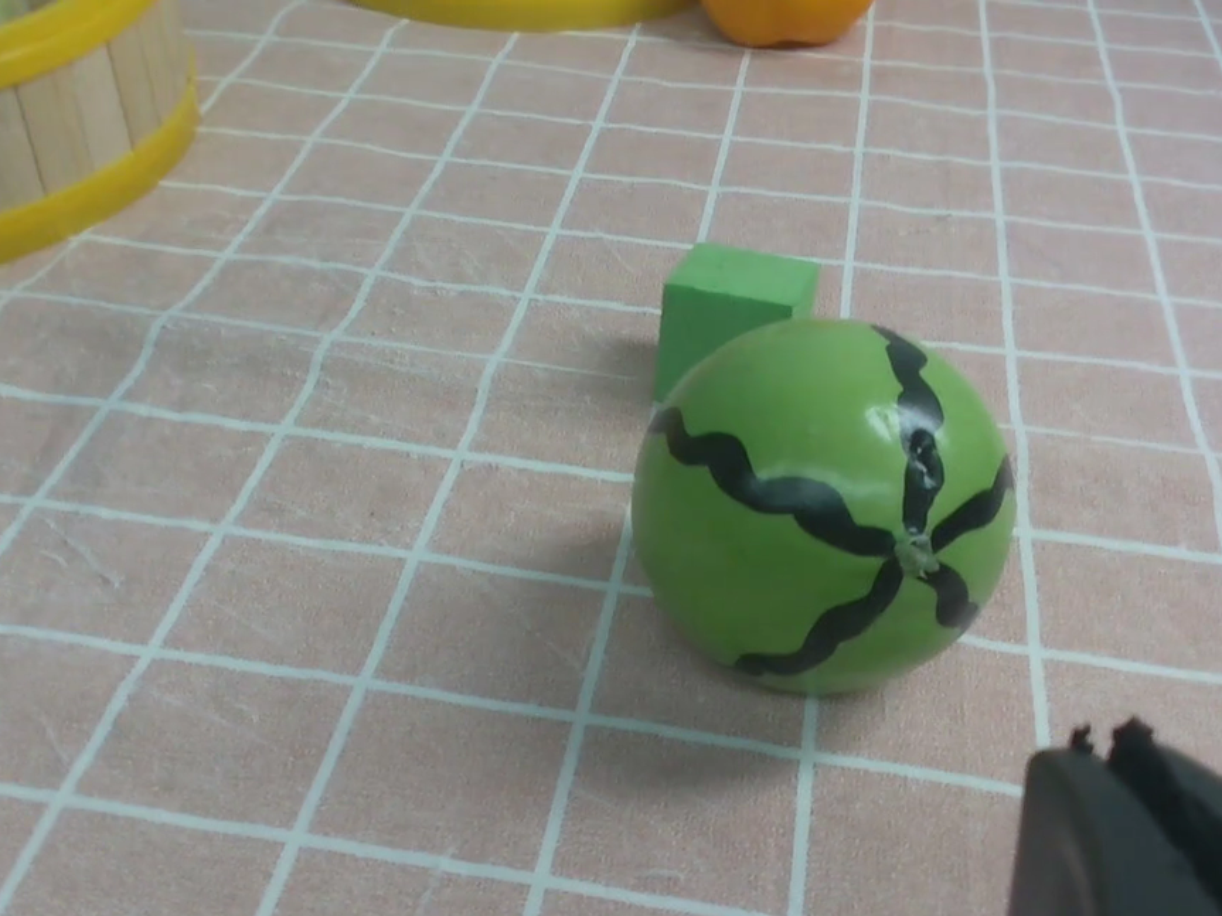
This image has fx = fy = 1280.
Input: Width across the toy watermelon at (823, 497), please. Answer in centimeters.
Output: The toy watermelon at (823, 497): about 7.1 centimeters.
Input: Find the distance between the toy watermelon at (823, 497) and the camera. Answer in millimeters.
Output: 226 millimeters or so.
